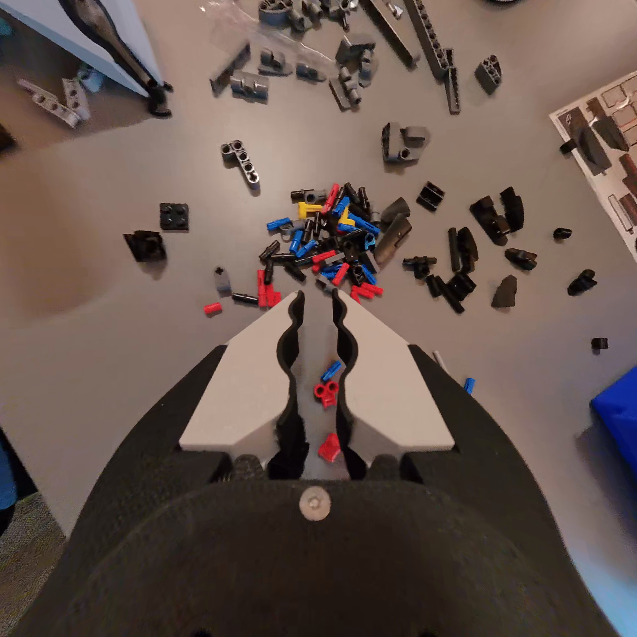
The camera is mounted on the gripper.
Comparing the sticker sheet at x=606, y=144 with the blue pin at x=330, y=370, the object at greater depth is the sticker sheet.
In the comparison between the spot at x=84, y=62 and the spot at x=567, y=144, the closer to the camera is the spot at x=84, y=62.
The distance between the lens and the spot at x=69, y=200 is 16.4 cm.
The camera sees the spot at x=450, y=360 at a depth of 18.7 cm.
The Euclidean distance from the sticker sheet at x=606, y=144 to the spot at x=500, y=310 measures 17.5 cm.
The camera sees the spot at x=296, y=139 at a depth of 18.7 cm.
